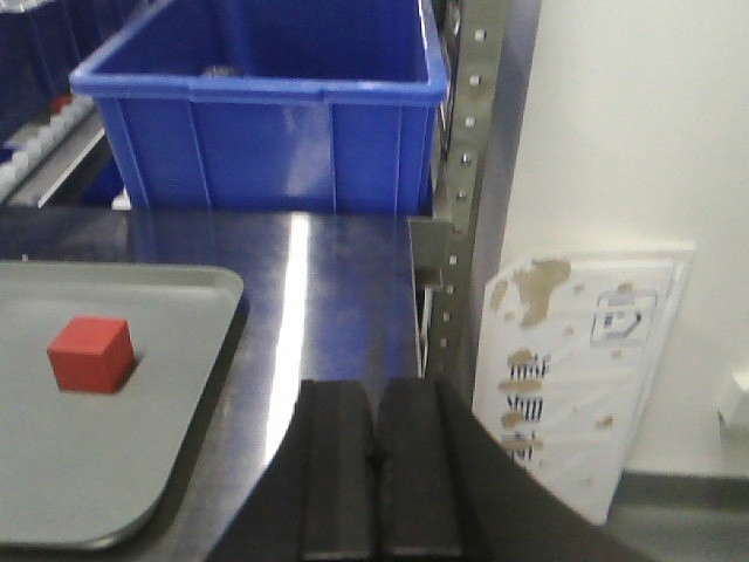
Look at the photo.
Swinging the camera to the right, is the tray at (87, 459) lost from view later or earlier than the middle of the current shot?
earlier
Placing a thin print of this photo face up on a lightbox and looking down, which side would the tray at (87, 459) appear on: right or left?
left
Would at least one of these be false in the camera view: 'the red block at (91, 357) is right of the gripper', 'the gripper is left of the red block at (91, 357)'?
yes
